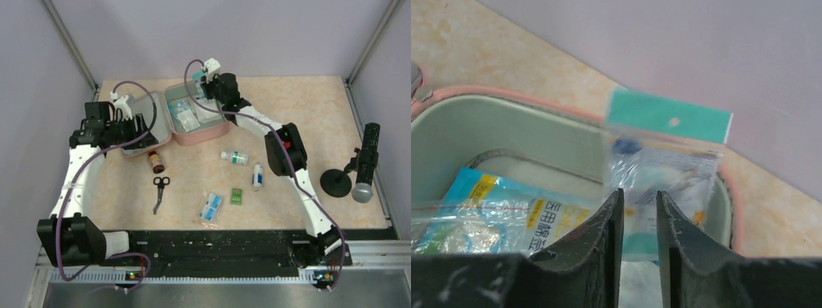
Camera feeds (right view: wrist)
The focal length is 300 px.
fingertip-to-green header at pixel (668,117) lateral offset = Right: 0.014 m
fingertip-to-blue-printed packet at pixel (492,217) lateral offset = Left: 0.112 m
the green header at pixel (668,117) forward distance from tips along the tool axis = 0.027 m
